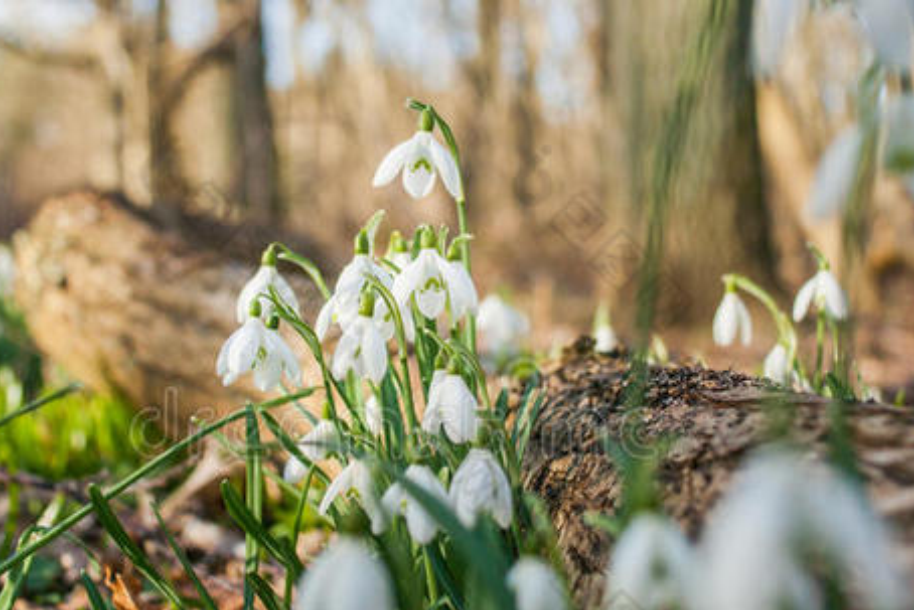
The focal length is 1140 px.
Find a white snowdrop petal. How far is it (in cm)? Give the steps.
Location: (834, 176)
Edges: (816, 218), (854, 125)
Span in pixels = √((854 - 816)² + (218 - 125)²) = 100 px
Real span ≈ 1.7 cm
Distance from the camera = focal length × real span / span in pixels = 1140 × 1.7 / 100 = 19.4 cm
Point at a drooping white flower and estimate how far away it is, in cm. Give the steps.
Location: (782, 550)
Edges: (687, 598), (876, 516)
Span in pixels = √((876 - 687)² + (598 - 516)²) = 206 px
Real span ≈ 3.2 cm
Distance from the camera = focal length × real span / span in pixels = 1140 × 3.2 / 206 = 17.7 cm
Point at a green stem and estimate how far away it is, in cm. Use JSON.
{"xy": [41, 546], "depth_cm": 27.9}
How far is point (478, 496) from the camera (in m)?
0.25
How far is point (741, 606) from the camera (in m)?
0.17
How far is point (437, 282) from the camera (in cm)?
31.3
